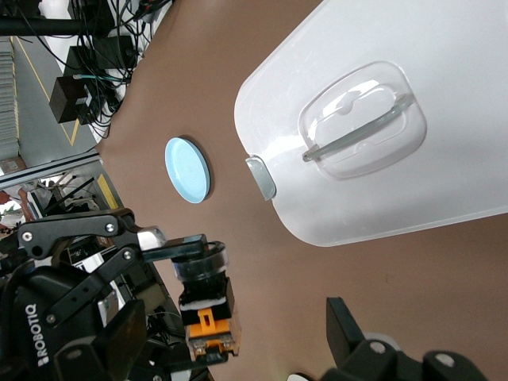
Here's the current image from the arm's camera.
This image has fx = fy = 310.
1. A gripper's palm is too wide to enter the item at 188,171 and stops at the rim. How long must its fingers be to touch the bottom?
1.0 cm.
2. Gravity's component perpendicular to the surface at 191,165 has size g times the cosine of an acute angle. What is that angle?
1°.
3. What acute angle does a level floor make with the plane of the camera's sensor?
50°.
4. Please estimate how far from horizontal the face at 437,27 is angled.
2°.
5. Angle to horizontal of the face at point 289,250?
0°.
